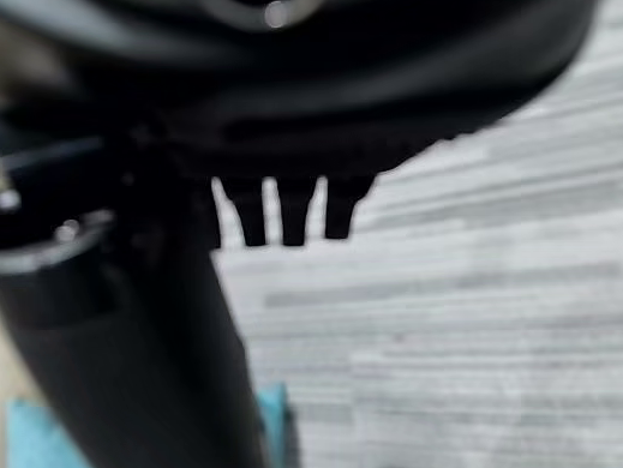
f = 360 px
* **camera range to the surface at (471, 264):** 68.6 centimetres
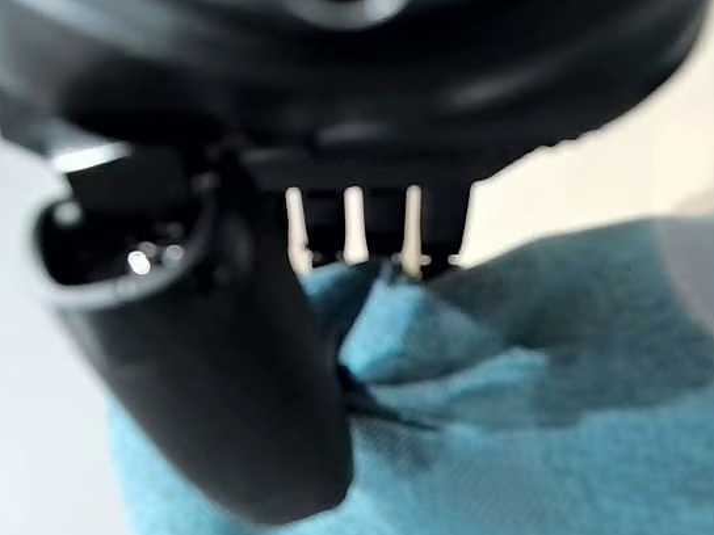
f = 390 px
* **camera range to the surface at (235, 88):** 5.3 centimetres
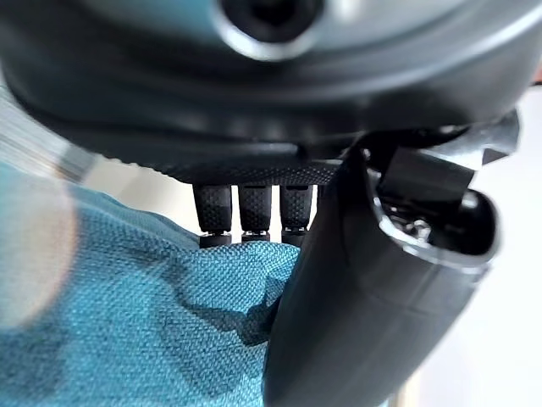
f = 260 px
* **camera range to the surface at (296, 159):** 6.9 centimetres
